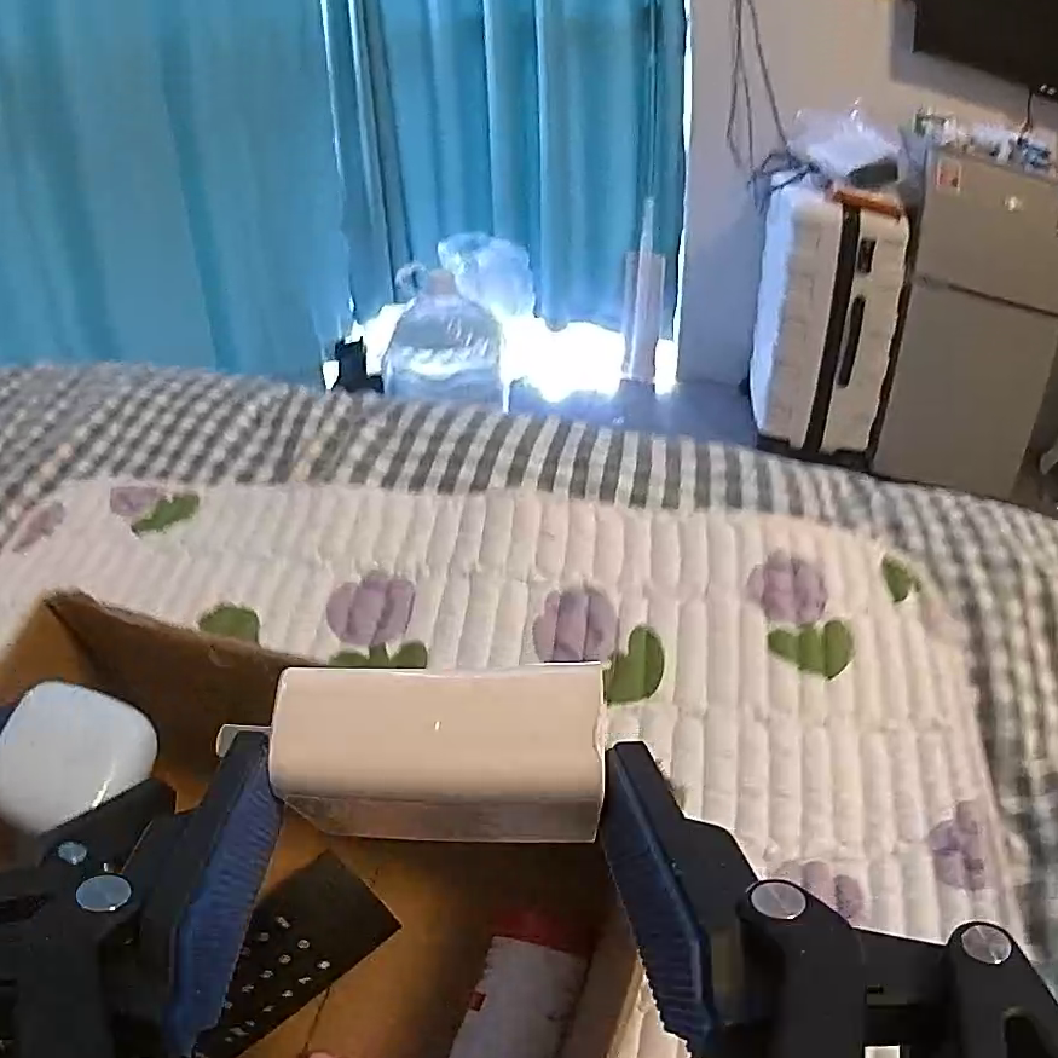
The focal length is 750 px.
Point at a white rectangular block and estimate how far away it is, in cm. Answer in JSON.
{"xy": [437, 750], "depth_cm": 10.7}
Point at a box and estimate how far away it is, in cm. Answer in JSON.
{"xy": [105, 641], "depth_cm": 24.7}
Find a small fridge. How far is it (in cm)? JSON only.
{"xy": [975, 328], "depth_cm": 124.2}
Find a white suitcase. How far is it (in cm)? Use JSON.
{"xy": [825, 328], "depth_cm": 136.4}
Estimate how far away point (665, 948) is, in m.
0.075
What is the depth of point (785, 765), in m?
0.283
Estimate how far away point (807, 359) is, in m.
1.428
